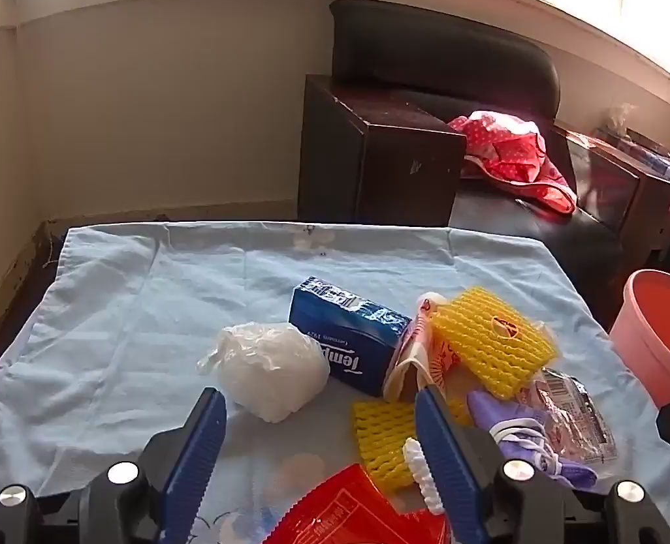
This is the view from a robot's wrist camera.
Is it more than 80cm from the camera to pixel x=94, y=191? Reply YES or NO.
YES
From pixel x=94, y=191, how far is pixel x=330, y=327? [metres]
Roughly 1.290m.
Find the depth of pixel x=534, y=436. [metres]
Roughly 0.181m from the viewpoint.
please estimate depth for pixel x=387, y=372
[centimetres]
Roughly 23.9cm.
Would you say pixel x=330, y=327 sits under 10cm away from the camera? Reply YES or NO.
NO
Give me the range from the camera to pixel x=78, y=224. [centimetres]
About 123.5cm.
